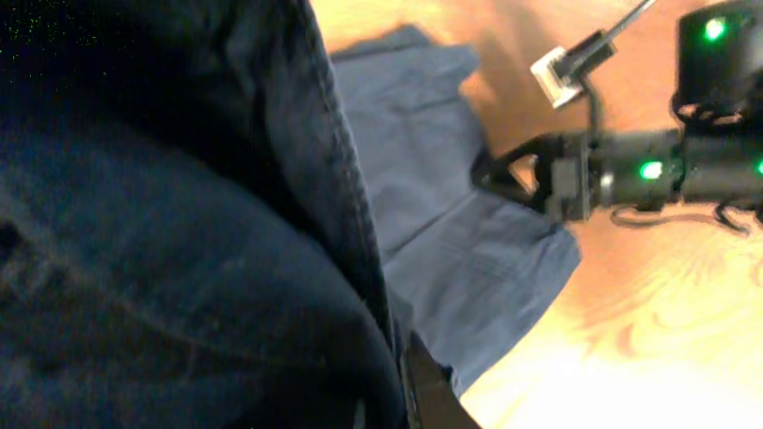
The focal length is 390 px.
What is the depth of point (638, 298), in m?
0.47
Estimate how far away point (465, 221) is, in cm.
35.0
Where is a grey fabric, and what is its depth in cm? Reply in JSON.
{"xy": [481, 260], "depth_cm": 34.1}
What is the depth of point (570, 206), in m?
0.27
